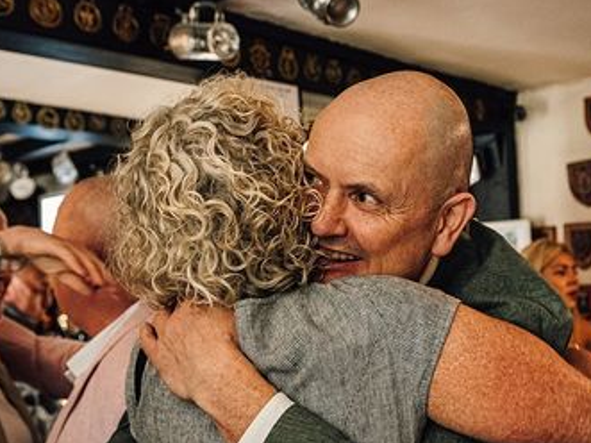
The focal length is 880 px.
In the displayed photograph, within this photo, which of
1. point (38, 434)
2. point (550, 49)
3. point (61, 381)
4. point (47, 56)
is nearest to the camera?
point (38, 434)

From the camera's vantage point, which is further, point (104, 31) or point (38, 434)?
point (104, 31)

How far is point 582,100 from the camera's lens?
561 centimetres

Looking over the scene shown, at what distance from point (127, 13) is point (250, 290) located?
308 centimetres

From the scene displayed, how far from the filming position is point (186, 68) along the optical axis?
13.6 ft

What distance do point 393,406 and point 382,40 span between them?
13.1ft

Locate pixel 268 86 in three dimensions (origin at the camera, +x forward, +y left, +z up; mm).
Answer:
(4384, 128, 662)

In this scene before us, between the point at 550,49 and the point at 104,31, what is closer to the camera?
the point at 104,31

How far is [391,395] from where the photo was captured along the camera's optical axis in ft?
3.03

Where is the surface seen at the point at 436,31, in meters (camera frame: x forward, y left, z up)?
(4.54, -0.73, 0.98)

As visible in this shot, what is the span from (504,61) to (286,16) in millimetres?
1545

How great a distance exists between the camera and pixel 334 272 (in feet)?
3.73

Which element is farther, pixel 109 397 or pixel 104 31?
pixel 104 31

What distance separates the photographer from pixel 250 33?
4.32m

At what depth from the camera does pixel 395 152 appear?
107cm

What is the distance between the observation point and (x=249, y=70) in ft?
14.3

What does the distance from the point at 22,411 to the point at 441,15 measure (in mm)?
2878

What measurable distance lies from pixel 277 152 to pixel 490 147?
520cm

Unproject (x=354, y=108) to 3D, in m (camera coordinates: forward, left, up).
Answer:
(1.08, -0.07, 0.14)

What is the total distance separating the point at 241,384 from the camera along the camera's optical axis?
957 millimetres

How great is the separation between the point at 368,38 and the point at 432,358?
396cm

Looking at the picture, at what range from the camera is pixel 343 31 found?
4583 millimetres

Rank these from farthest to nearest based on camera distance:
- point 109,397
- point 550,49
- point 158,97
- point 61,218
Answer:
point 158,97 > point 550,49 > point 61,218 > point 109,397
